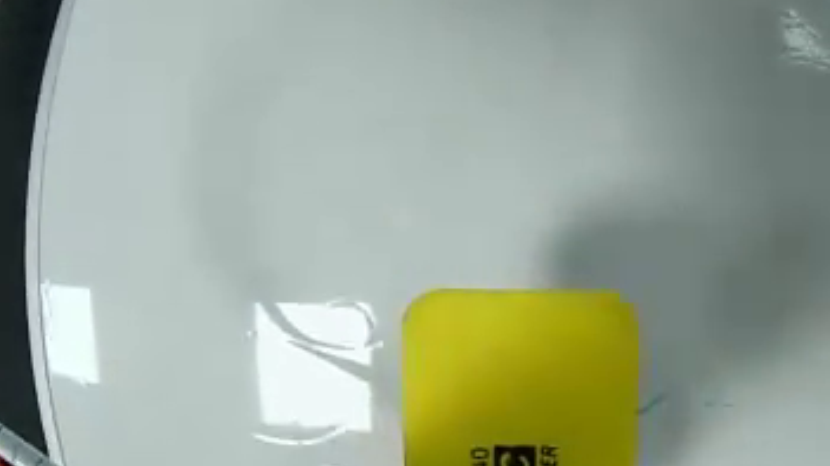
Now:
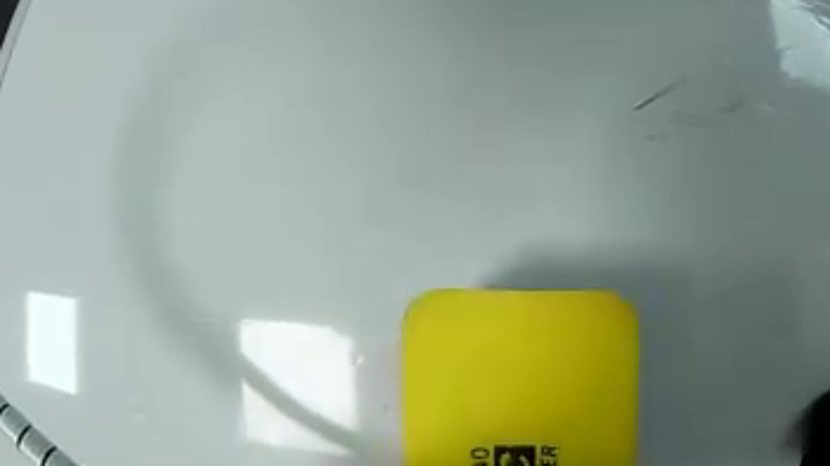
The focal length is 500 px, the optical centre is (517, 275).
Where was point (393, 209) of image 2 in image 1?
out of view
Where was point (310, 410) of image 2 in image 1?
out of view
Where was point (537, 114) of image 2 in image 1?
hidden
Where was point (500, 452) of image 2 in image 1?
moved
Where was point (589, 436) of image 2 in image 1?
moved
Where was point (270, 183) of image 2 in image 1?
[356, 465]
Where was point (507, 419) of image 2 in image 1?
moved
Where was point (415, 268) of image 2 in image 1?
out of view
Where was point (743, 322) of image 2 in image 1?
out of view
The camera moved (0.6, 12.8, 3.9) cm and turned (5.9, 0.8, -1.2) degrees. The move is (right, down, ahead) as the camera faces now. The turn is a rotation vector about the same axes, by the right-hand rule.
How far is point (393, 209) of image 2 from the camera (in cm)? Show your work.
Match in image 1: out of view, so can't triangulate
Depth ≈ 14.3 cm
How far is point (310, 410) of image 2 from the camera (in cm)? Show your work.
Match in image 1: out of view, so can't triangulate
Depth ≈ 14.1 cm
